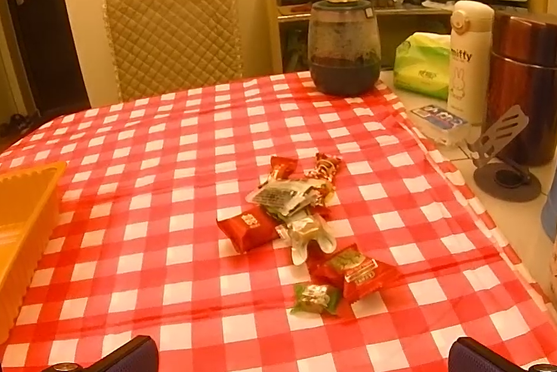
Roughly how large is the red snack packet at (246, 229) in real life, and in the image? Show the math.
Real size ≈ 5.1 cm
Opposite edges: (228, 237), (273, 218)
Size in pixels = √((273 - 228)² + (237 - 218)²) = 49 px
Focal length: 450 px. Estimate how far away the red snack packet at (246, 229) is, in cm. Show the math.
Distance from the camera = focal length · real size / size in pixels = 450 · 5.1 / 49 = 46.8 cm
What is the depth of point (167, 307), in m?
0.392
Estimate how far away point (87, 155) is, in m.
0.659
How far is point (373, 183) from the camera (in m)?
0.525
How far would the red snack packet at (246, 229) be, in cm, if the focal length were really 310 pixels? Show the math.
Distance from the camera = focal length · real size / size in pixels = 310 · 5.1 / 49 = 32.3 cm
